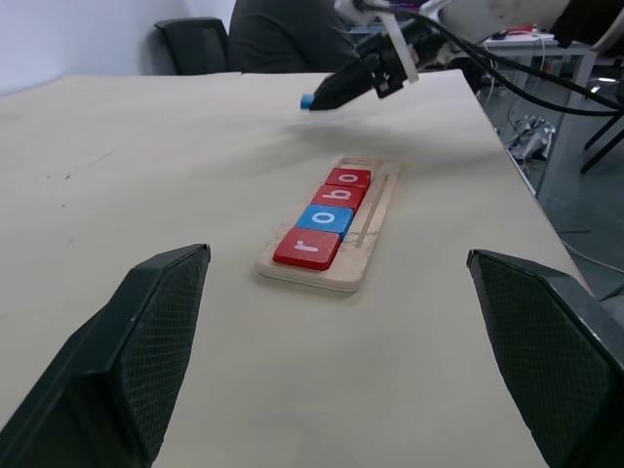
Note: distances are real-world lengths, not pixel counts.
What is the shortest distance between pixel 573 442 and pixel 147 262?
0.09 meters

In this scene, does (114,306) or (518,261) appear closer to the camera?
(114,306)

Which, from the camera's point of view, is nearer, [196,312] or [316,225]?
[196,312]

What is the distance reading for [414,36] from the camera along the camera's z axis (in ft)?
1.05

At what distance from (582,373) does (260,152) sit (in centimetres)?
33.3

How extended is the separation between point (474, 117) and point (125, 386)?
0.44m

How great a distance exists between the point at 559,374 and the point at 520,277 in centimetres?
2.0

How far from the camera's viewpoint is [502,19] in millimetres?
307

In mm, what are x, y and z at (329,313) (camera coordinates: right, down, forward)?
(8, 36, 184)

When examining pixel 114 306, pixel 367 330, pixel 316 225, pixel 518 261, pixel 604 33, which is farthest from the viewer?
pixel 604 33

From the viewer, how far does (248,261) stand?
0.741 feet

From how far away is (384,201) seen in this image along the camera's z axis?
25.5 centimetres

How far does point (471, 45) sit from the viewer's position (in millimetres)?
311

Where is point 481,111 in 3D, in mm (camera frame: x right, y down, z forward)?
(193, -146, 434)

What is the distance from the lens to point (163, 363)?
2.78 inches

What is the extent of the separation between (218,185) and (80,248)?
0.362 feet

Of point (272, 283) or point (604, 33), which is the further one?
point (604, 33)

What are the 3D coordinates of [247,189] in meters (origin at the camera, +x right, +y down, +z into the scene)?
(-0.051, -0.038, 0.300)

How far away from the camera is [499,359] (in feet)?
0.28

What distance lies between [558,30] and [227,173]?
0.964ft

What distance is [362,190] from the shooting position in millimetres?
259

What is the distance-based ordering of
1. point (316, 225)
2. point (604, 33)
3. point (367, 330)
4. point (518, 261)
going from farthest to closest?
point (604, 33), point (316, 225), point (367, 330), point (518, 261)

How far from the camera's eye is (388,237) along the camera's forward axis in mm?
238
